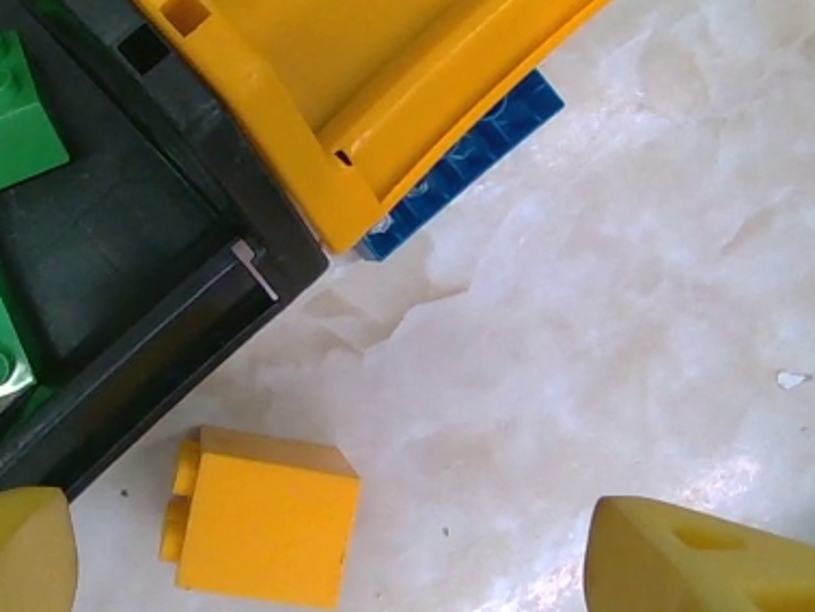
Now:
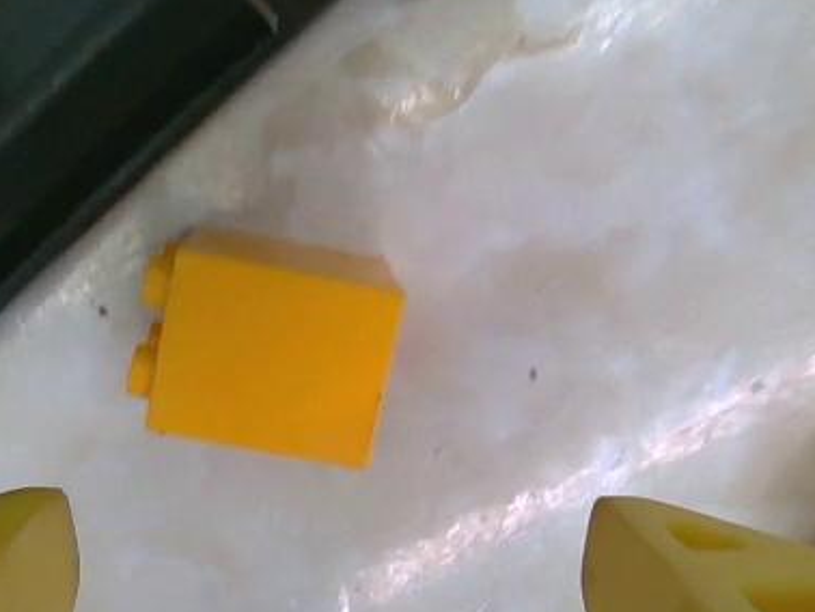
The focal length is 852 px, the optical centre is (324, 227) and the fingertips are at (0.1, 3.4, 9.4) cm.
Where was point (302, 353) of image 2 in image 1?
[291, 523]
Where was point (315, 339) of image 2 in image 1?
[300, 513]
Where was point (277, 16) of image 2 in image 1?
[277, 294]
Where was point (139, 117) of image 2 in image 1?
[183, 362]
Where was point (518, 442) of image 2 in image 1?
[437, 585]
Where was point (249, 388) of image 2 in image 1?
[252, 551]
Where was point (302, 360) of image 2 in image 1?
[291, 529]
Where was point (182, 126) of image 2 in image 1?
[210, 365]
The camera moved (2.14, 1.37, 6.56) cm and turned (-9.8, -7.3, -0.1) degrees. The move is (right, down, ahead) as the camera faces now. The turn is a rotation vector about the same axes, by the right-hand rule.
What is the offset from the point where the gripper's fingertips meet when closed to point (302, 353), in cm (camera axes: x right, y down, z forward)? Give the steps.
Match in image 1: (291, 523)
Lens distortion: small
With the camera's turn undone = (291, 523) rotated by (9.8, 7.3, 0.1) degrees = (399, 368)
Shift in x = 399 - 302 = 97 px
Pixels from centre = 399 - 324 = 75 px
Depth = (focal length * move right - pixels from centre * move ahead) / shift = (852 * 2.14 - 75 * 6.56) / 97 = (1823.28 - 492) / 97 = 1331.28 / 97 = 13.7 cm
Right of the camera = (x - centre x) * depth / focal length = (302 - 324) * 13.7 / 852 = -0.4 cm
Down from the camera = (y - centre y) * depth / focal length = (353 - 227) * 13.7 / 852 = 2.0 cm
Offset = (right, down, depth) - fingertips = (-0.4, 2.0, 13.7) - (0.1, 3.4, 9.4) = (-0.5, -1.4, 4.3) cm
Between the fingers? no
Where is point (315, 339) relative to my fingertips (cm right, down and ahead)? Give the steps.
Match in image 1: (300, 513)
Lens distortion: small
With the camera's turn undone = (300, 513) rotated by (9.8, 7.3, 0.1) degrees = (407, 359)
Shift in x = 407 - 315 = 92 px
Pixels from centre = 407 - 324 = 83 px
Depth = (focal length * move right - pixels from centre * move ahead) / shift = (852 * 2.14 - 83 * 6.56) / 92 = (1823.28 - 544.48) / 92 = 1278.8 / 92 = 13.9 cm
Right of the camera = (x - centre x) * depth / focal length = (315 - 324) * 13.9 / 852 = -0.1 cm
Down from the camera = (y - centre y) * depth / focal length = (339 - 227) * 13.9 / 852 = 1.8 cm
Offset = (right, down, depth) - fingertips = (-0.1, 1.8, 13.9) - (0.1, 3.4, 9.4) = (-0.2, -1.6, 4.5) cm
Between the fingers? no
